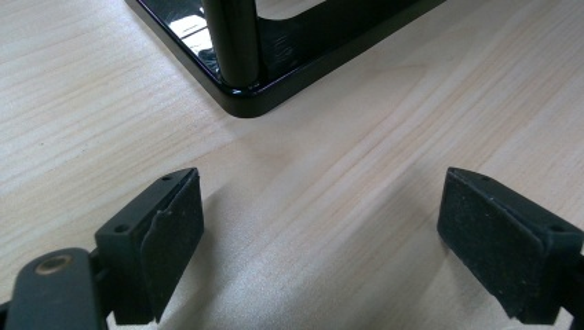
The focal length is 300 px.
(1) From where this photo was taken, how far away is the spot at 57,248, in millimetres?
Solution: approx. 98 millimetres
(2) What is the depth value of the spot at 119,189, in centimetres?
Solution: approx. 10.8 centimetres
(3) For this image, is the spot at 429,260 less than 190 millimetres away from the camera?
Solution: yes
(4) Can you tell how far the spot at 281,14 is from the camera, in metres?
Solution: approx. 0.152 metres
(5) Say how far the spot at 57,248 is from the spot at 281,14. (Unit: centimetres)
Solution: approx. 13.8 centimetres
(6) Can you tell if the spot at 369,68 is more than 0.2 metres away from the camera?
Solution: no
